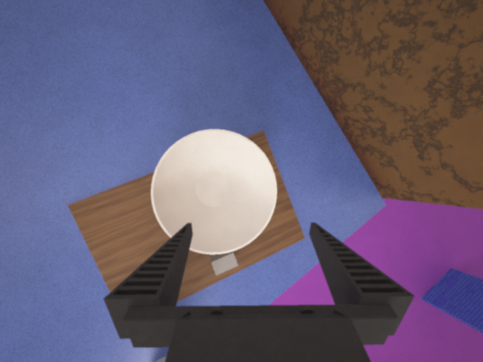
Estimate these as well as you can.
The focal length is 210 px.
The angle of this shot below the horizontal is 79 deg.
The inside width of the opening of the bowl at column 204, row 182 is 9.5 inches.
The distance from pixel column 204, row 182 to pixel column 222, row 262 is 7.6 inches.
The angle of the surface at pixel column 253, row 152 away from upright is 26 deg.
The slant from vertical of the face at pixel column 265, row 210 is 26 deg.
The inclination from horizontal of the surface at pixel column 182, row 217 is 53 deg.
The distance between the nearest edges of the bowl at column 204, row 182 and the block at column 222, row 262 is 2.0 inches.
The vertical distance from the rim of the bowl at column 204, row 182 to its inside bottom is 4.2 inches.
